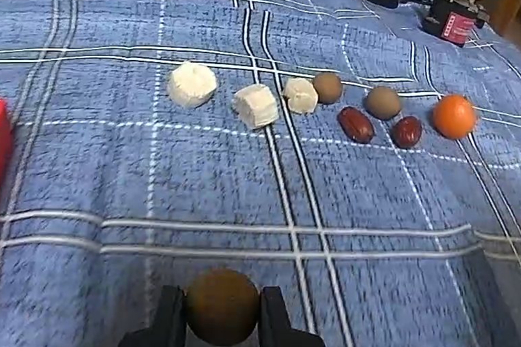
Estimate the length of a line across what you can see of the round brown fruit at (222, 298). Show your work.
True size: about 2.2 cm
Opposite edges: (222, 268), (222, 346)
Size in pixels = 346 - 268 = 78 px
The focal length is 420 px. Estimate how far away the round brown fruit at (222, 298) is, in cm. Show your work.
Distance from the camera = focal length * true size / size in pixels = 420 * 2.2 / 78 = 11.8 cm
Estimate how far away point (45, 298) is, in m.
0.148
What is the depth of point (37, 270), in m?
0.156
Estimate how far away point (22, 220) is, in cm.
17.0
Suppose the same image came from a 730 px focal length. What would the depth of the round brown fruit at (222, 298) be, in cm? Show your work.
Distance from the camera = focal length * true size / size in pixels = 730 * 2.2 / 78 = 20.6 cm
